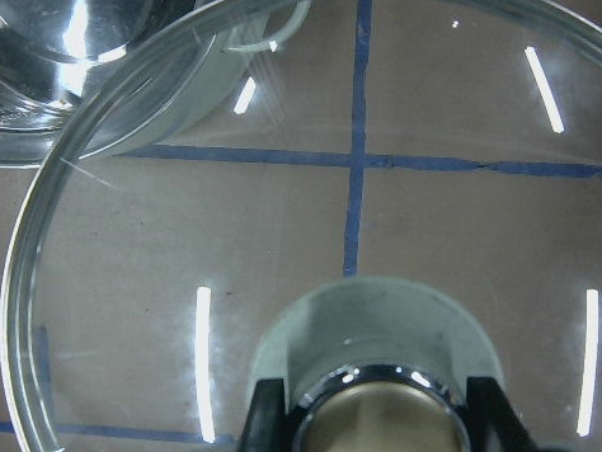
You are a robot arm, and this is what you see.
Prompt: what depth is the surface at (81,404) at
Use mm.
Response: 499 mm

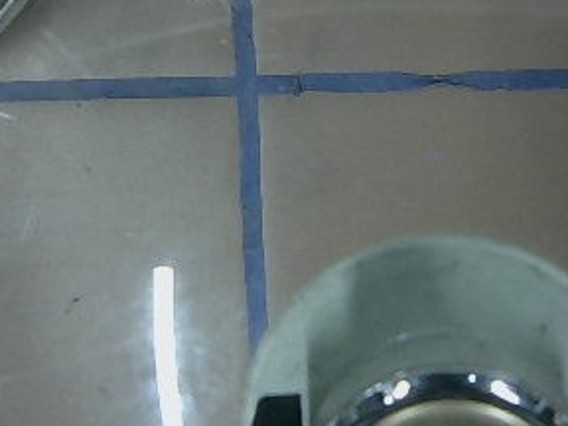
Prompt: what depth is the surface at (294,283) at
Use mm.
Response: 469 mm

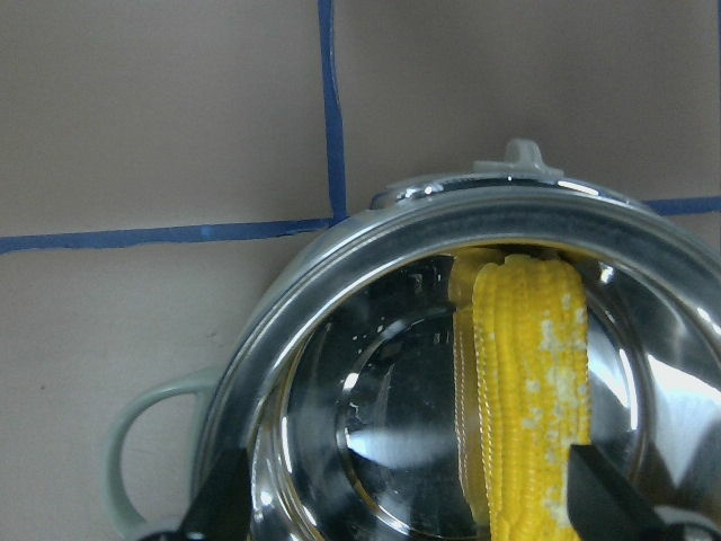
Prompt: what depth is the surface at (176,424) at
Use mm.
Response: 318 mm

